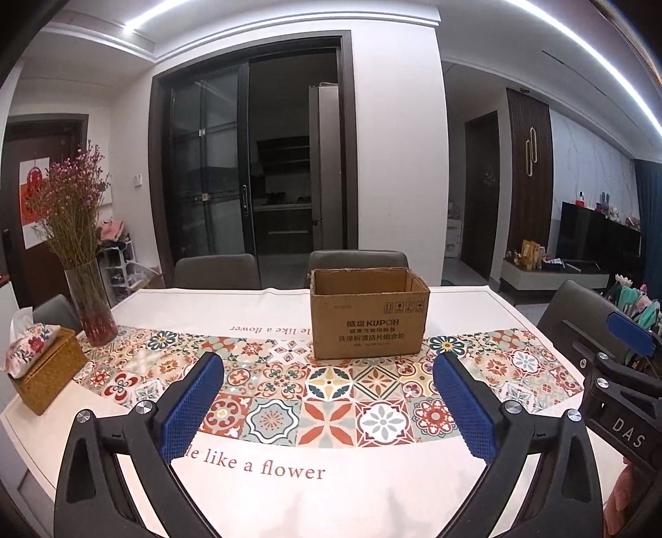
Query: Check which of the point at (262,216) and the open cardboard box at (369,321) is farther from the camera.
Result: the point at (262,216)
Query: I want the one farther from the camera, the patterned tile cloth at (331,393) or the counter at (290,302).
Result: the counter
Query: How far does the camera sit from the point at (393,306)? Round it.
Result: 48 cm
